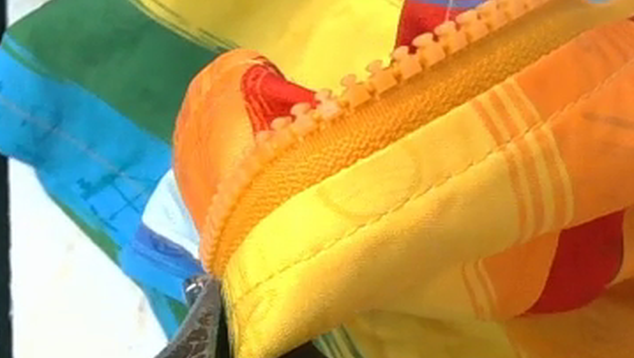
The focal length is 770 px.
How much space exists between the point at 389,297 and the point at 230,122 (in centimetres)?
3.3

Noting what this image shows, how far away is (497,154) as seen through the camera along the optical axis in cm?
9.7

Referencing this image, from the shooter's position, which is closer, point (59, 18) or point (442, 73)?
point (442, 73)

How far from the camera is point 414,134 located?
3.74 inches

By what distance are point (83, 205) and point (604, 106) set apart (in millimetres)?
285

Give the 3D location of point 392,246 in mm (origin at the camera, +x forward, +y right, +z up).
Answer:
(93, 9, -8)

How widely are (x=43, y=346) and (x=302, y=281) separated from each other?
0.899ft

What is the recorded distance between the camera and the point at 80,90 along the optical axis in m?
0.330

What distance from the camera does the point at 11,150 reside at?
0.334 meters

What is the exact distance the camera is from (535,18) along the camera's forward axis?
99 millimetres

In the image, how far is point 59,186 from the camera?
0.351 m

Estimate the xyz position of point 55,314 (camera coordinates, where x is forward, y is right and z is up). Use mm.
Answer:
(336, -118, -61)

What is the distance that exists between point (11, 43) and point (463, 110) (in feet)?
0.913

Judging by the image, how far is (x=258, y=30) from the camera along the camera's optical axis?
1.064 ft

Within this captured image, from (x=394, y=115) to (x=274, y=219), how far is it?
0.020 metres

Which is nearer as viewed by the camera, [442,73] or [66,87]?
[442,73]

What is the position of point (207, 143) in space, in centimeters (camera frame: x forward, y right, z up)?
(11.1, -1.6, 0.5)

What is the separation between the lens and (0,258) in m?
0.351

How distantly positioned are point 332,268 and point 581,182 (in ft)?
0.119

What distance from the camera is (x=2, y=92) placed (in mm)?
326
